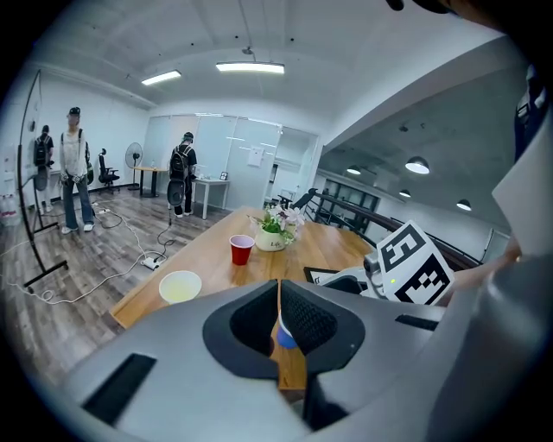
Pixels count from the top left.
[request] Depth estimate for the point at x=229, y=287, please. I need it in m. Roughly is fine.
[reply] 0.3 metres from the camera.
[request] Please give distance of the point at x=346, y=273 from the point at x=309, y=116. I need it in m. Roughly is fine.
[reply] approx 3.7 metres
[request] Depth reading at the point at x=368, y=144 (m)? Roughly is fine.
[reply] Approximately 3.2 metres.
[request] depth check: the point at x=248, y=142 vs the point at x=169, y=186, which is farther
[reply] Farther: the point at x=248, y=142
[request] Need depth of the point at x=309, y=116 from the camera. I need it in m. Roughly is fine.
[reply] Approximately 2.7 metres.
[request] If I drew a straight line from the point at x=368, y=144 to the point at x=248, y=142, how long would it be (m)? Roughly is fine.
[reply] 3.5 metres
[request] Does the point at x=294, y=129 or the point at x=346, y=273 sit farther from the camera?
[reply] The point at x=294, y=129 is more distant.
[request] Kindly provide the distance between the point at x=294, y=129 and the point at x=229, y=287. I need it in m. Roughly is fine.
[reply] It comes to 3.5 metres.
